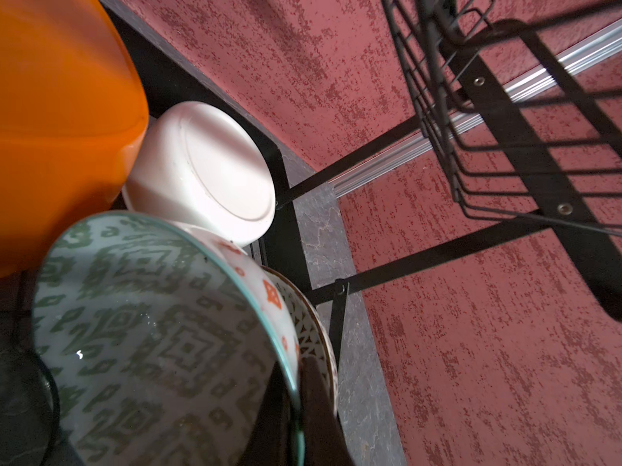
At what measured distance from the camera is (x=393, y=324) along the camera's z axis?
0.568 meters

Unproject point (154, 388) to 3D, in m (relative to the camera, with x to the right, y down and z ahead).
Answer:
(-0.080, 0.074, 0.129)

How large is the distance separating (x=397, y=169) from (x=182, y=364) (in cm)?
61.1

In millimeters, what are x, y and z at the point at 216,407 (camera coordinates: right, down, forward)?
(-47, 81, 128)

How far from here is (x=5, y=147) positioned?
5.8cm

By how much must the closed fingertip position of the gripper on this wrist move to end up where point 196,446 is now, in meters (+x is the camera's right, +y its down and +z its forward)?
(-0.045, 0.047, 0.027)

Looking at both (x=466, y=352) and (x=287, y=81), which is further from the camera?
(x=466, y=352)

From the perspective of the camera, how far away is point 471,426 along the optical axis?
1.540 ft

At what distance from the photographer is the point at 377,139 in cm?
22.3

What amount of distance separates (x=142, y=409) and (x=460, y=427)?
53.7cm

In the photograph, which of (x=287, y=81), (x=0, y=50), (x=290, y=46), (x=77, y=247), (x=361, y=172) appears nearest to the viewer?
(x=0, y=50)

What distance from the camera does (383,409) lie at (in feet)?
1.448

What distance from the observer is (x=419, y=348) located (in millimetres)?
535

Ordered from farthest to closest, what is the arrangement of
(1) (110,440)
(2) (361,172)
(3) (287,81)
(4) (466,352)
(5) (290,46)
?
(2) (361,172) > (4) (466,352) > (3) (287,81) > (5) (290,46) > (1) (110,440)

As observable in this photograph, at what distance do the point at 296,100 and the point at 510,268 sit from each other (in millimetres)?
463

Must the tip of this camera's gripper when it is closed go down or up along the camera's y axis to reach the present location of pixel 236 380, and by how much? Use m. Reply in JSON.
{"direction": "down", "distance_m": 0.020}

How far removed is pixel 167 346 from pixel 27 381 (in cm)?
6.1

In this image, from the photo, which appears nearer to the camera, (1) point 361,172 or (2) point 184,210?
(2) point 184,210

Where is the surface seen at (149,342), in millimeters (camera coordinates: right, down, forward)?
(-84, 53, 131)

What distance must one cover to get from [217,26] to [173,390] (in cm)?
37.0

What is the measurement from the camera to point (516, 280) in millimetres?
485

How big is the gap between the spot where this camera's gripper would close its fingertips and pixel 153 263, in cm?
7.6

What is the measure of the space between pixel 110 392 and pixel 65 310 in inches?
1.72

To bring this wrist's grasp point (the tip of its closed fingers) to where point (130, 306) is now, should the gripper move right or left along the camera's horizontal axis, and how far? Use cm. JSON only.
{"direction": "left", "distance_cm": 8.1}

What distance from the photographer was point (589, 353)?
423mm

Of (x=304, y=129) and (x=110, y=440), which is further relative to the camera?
(x=304, y=129)

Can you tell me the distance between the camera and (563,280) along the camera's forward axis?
0.455 metres
